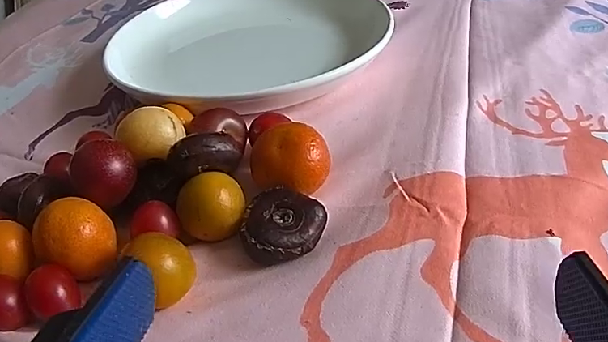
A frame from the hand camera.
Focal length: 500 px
If the photo is revealed on screen with an upward wipe, which of the small orange at (x=294, y=156) or the dark chestnut-like fruit at (x=284, y=223) shows up first?
the dark chestnut-like fruit
Which way do you tap the dark chestnut-like fruit at (x=284, y=223), left or right in this view, to close the gap between it and the larger orange at (x=73, y=233)?
left
If this photo were mirrored horizontally, which would appear on the right, the larger orange at (x=73, y=233) or the dark chestnut-like fruit at (x=284, y=223)?
the larger orange
